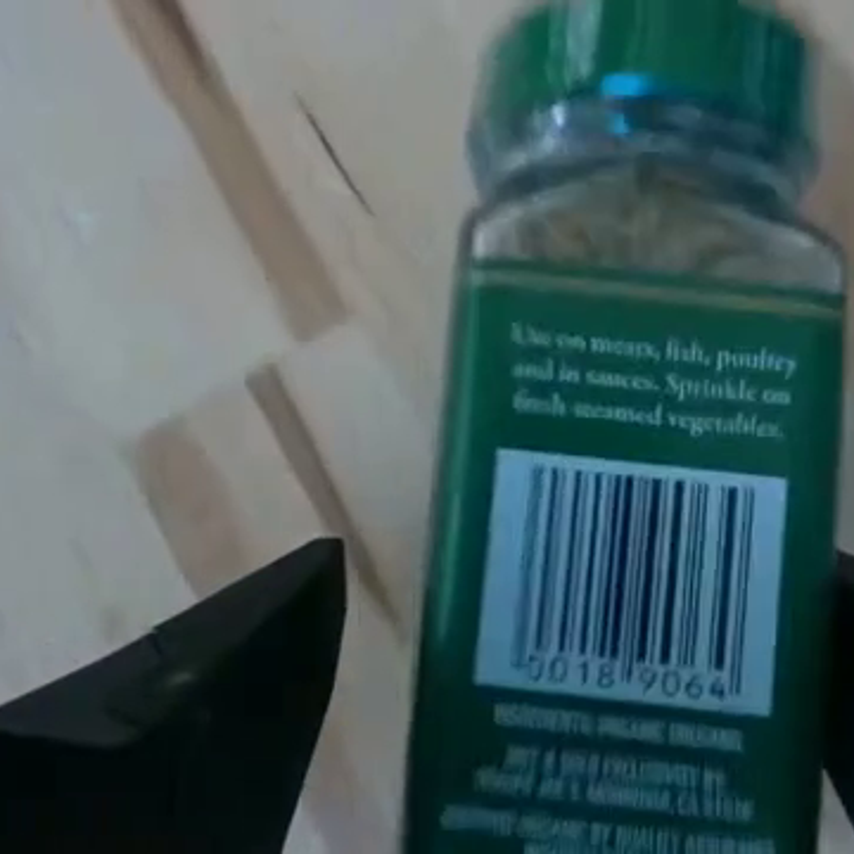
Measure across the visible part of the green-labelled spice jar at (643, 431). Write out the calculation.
Actual size ≈ 4.1 cm
Endpoints: (444, 419), (838, 443)
Size in pixels = sqrt((838 - 444)^2 + (443 - 419)^2) = 395 px
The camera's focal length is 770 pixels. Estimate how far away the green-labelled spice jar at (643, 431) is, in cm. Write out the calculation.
Distance from the camera = focal length * actual size / size in pixels = 770 * 4.1 / 395 = 8.0 cm
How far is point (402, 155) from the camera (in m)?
0.126
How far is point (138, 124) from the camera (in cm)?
12.8
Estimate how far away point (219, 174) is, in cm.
12.7
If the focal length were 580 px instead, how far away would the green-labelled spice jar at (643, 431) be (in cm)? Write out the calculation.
Distance from the camera = focal length * actual size / size in pixels = 580 * 4.1 / 395 = 6.0 cm
